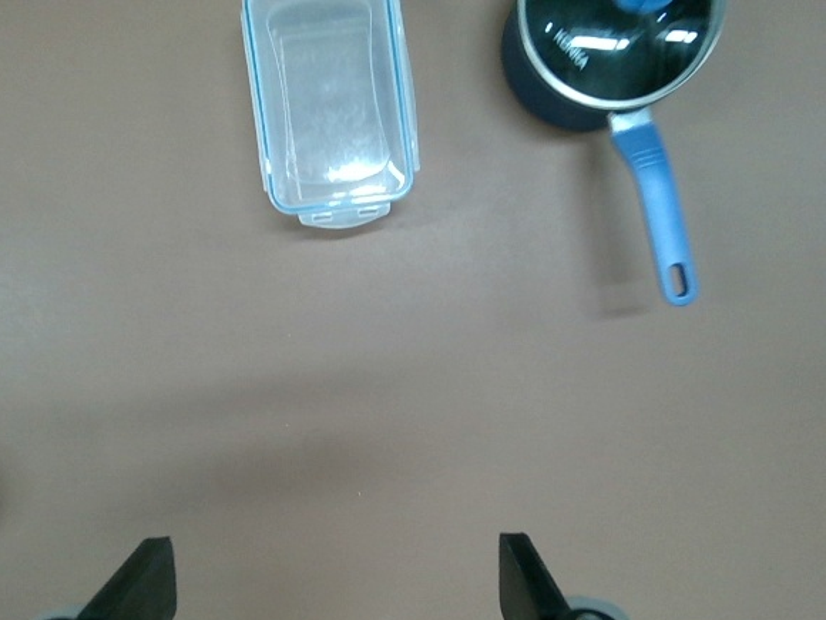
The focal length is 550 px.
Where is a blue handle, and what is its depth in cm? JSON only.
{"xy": [637, 138], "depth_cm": 46.4}
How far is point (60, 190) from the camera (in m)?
0.56
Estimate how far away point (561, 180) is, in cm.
55.1
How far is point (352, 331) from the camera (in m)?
0.57
